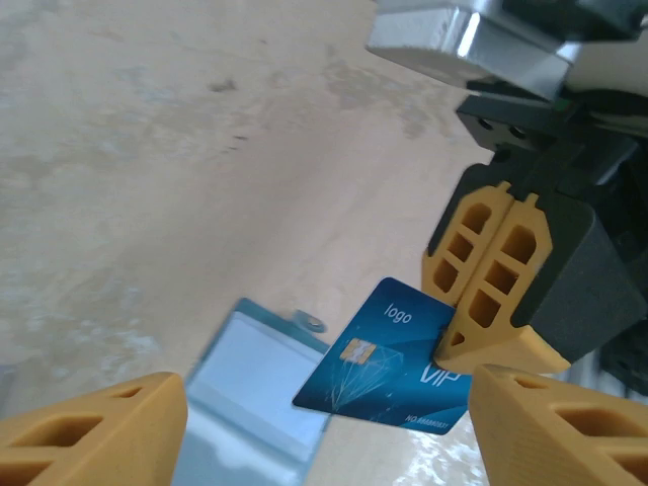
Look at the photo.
Q1. i need the depth for the spot at 405,424
1: 10.0cm 2: 15.4cm
A1. 2

Q2. Is the spot at 150,352 or is the blue card seen at 390,354 the farther one from the camera?
1: the blue card seen at 390,354 2: the spot at 150,352
A2. 2

Q3. Find the depth of the spot at 85,129.
1: 23.1cm 2: 35.6cm
A3. 2

